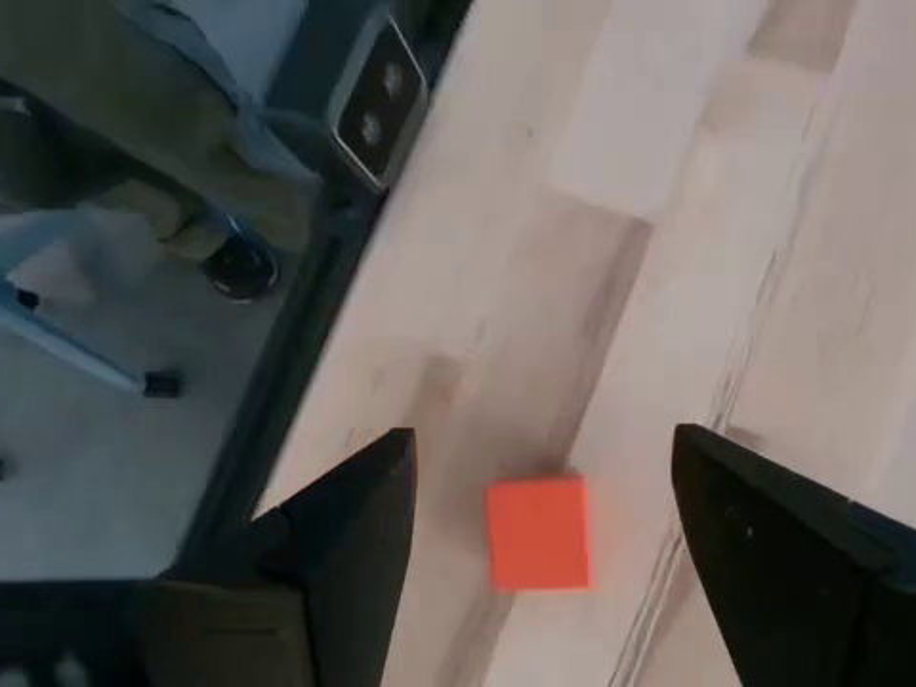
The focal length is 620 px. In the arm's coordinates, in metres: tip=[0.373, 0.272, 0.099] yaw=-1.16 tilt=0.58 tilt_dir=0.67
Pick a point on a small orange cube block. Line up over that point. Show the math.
Small orange cube block: at (533, 506)
Going straight down, the gripper lands at: (574, 459)
Gap right in the picture ≈ -0.010 m
Gap up in the picture ≈ -0.014 m
Picture right, in the arm's axes = (cos(yaw), sin(yaw)) = (cos(-1.16), sin(-1.16)) = (0.399, -0.917)
Picture up, in the arm's axes = (-sin(yaw), cos(yaw)) = (0.917, 0.399)
Move = gap right × picture right + gap up × picture up = -0.010 × (0.399, -0.917) + (-0.014) × (0.917, 0.399) = (-0.017, 0.004) m
Target = tip + move = (0.373, 0.272) + (-0.017, 0.004) = (0.356, 0.276) m
Length of the move = √((-0.017)² + 0.004²) = 0.017 m
Lined up before the move (within 0.02 m)? 0.017 < 0.02, so yes
